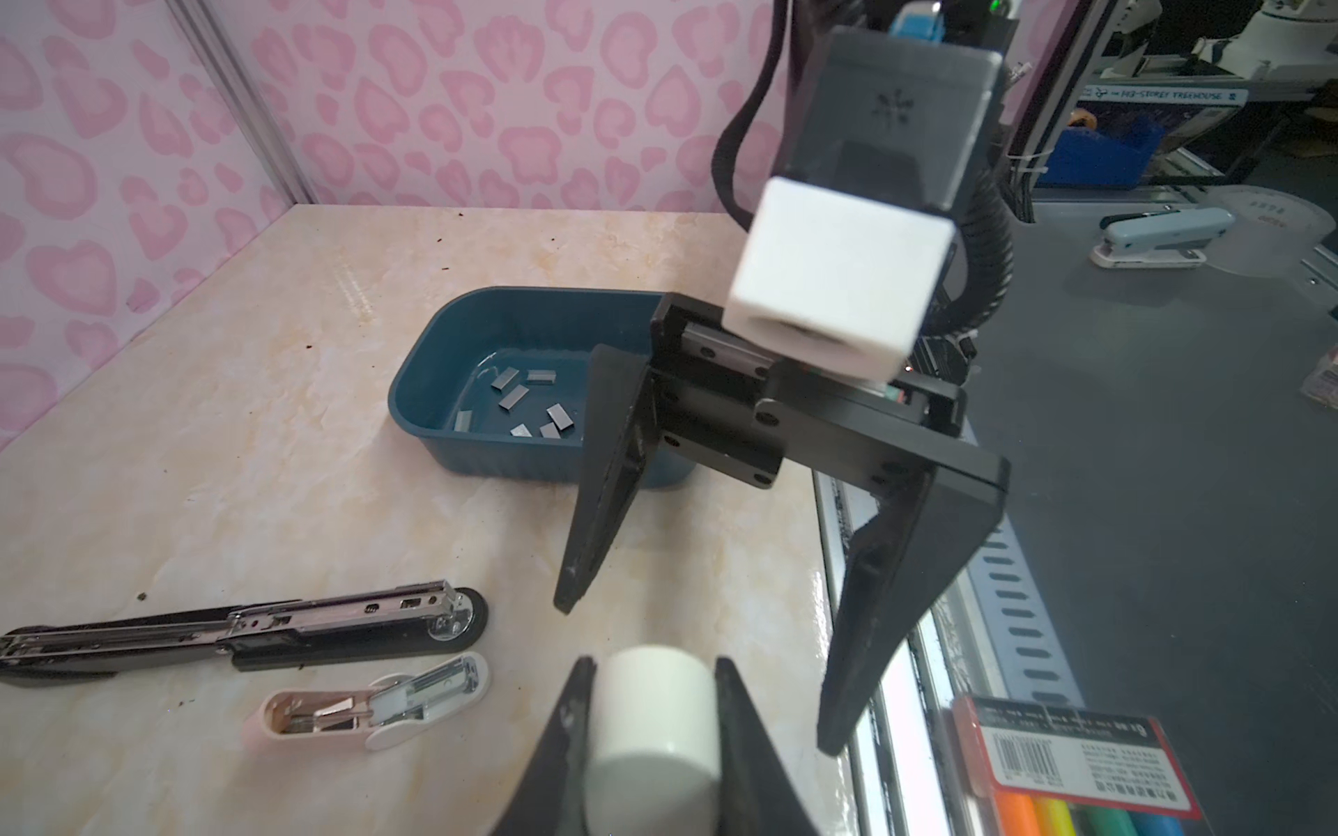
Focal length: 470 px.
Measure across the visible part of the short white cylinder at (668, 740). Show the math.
Physical size ≈ 2.0 cm
Edges: (588, 740), (718, 740)
Size in pixels = 718 - 588 = 130 px
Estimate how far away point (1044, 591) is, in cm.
30.2
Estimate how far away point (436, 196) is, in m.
0.727
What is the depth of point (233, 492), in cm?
37.8
